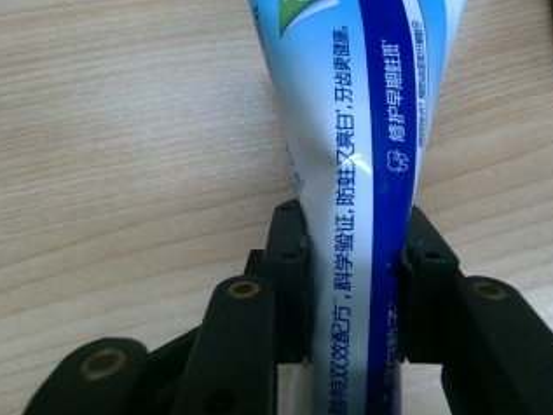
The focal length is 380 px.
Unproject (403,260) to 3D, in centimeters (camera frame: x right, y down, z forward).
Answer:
(2.6, 1.1, 7.6)

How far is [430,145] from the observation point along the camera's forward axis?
125 mm

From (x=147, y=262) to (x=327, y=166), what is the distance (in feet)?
0.262

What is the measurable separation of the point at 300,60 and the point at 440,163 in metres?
0.074

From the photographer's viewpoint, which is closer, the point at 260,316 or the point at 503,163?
the point at 260,316

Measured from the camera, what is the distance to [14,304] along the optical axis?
0.430 feet

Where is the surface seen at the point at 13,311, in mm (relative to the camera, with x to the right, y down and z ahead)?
(-86, 34, 131)

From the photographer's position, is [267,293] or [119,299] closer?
[267,293]

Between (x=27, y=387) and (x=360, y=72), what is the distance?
0.141 m

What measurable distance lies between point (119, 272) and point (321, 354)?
0.080 metres

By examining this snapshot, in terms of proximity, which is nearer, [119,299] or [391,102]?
[391,102]

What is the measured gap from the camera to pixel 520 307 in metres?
0.062

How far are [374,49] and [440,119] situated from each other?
0.221ft

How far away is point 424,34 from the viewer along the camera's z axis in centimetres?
7.0

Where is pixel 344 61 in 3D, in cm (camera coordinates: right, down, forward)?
(1.3, -2.8, 7.1)

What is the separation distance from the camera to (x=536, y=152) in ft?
0.403

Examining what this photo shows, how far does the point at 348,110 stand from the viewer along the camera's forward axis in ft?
0.237

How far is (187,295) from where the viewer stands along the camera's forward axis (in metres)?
0.128

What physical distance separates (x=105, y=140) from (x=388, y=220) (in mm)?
102

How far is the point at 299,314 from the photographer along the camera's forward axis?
7.8cm

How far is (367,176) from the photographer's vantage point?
0.073m
